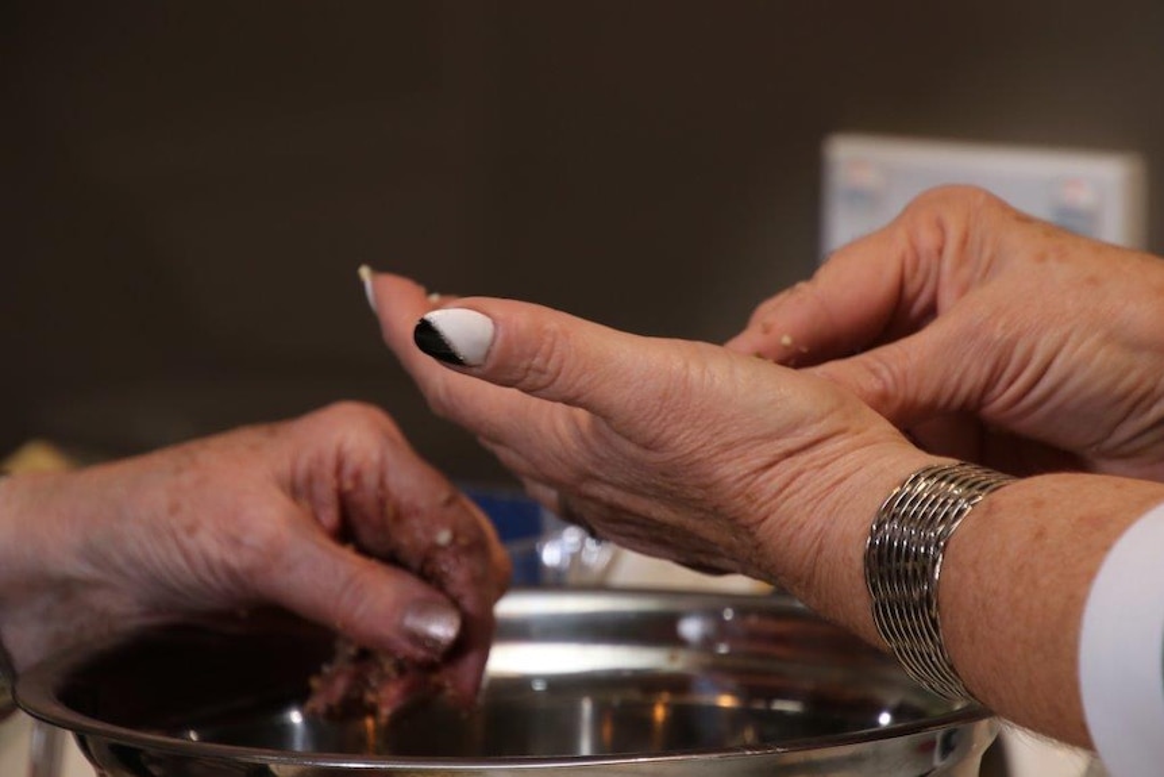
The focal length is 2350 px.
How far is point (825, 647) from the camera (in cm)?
71.4
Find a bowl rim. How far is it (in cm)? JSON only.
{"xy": [101, 730], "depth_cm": 55.9}
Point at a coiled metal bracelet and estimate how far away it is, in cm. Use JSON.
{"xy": [921, 565], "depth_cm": 53.8}
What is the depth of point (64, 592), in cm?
77.4
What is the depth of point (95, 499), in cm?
75.7
